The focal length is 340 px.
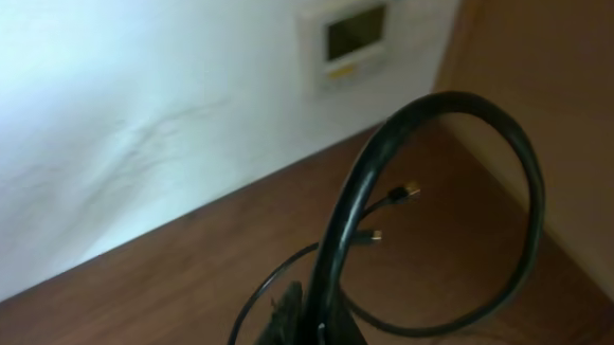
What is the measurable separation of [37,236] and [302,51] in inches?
15.12

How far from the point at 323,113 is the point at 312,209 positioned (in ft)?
0.466

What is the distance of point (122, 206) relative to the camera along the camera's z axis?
448 millimetres

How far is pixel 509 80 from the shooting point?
438 mm

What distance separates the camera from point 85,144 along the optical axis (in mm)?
350

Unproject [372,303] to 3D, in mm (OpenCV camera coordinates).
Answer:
(85, 170, 444)

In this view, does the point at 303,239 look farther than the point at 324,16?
Yes

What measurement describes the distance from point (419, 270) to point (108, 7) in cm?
44.6

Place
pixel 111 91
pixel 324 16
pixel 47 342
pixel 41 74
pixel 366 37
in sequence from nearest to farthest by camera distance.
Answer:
pixel 41 74 < pixel 111 91 < pixel 324 16 < pixel 366 37 < pixel 47 342

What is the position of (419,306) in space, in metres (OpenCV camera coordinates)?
(0.147, 0.174, 0.440)

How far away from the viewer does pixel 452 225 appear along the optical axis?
492mm

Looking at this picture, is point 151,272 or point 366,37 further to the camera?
point 151,272

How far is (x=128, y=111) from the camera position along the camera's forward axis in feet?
1.127

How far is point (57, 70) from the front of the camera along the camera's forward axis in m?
0.282

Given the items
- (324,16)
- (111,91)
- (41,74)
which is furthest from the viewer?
(324,16)

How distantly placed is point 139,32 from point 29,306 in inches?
16.53

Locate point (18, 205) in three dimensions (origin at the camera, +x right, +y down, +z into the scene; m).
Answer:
(-0.306, 0.035, 0.369)

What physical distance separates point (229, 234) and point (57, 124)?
0.842 feet

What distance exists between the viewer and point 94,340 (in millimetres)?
441

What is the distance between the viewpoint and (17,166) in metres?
0.333

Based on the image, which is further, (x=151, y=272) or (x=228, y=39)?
(x=151, y=272)

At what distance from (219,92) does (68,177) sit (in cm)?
18.5

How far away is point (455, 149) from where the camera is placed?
55.8 centimetres
